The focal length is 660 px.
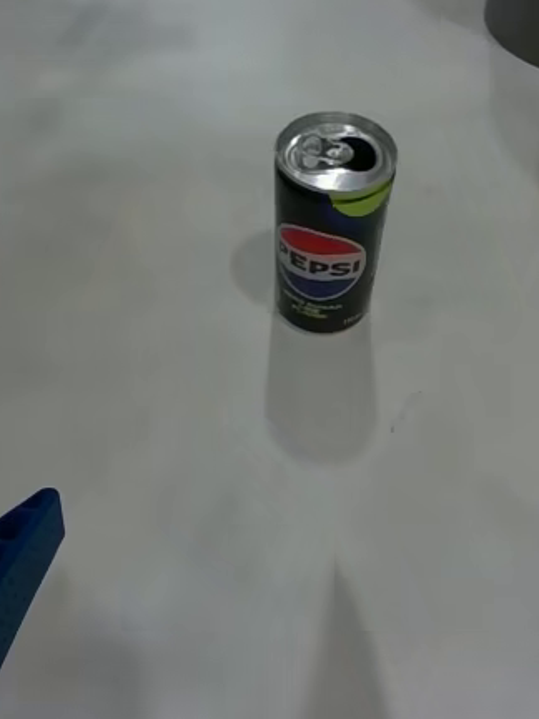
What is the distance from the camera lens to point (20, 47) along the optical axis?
0.481 meters

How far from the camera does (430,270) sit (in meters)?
0.365

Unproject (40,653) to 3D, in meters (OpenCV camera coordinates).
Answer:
(-0.087, 0.111, 0.258)

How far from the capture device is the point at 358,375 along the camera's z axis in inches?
12.86

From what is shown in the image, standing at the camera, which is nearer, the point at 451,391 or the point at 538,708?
the point at 538,708

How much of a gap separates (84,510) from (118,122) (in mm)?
266

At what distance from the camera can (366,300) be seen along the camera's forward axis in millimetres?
331

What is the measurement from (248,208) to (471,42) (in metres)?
0.257

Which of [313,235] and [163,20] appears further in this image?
[163,20]

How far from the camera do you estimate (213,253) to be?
36.9 centimetres

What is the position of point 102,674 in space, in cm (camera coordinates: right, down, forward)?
(-6.2, 11.8, 25.4)

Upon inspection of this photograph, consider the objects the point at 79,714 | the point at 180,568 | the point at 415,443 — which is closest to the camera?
the point at 79,714

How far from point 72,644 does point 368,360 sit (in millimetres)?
181

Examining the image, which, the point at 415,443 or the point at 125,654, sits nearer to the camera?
the point at 125,654

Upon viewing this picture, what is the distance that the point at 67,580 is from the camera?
27.3 cm

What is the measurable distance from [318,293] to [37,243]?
17.1 cm

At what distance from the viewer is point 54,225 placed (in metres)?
0.381

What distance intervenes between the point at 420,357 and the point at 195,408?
116 mm

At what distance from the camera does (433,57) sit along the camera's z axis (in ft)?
1.578

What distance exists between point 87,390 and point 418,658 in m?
0.188

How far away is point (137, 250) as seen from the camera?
1.215ft

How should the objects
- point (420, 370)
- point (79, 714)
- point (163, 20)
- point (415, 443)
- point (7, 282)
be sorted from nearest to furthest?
1. point (79, 714)
2. point (415, 443)
3. point (420, 370)
4. point (7, 282)
5. point (163, 20)

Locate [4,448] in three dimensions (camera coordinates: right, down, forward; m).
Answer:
(-0.120, 0.040, 0.305)
